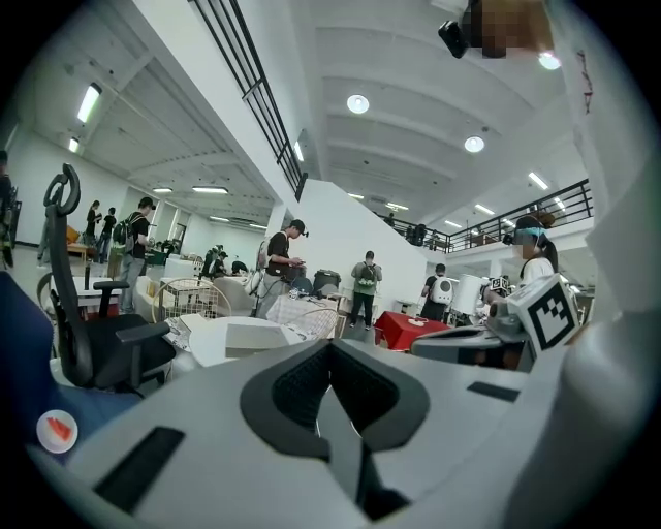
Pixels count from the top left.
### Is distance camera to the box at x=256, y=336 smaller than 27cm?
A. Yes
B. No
B. No

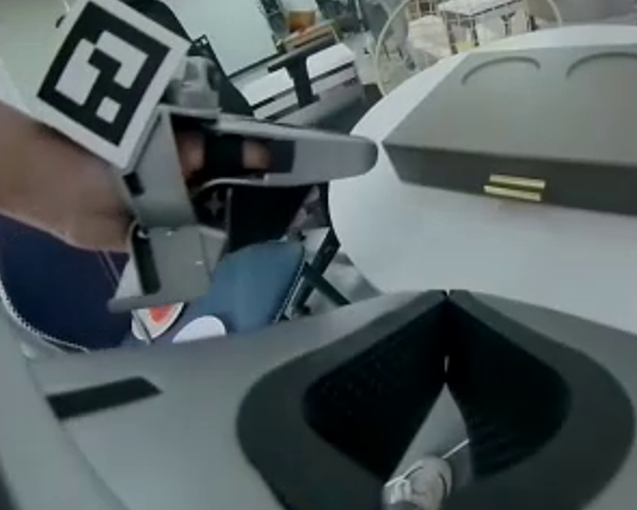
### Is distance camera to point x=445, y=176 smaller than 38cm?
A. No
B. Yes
B. Yes

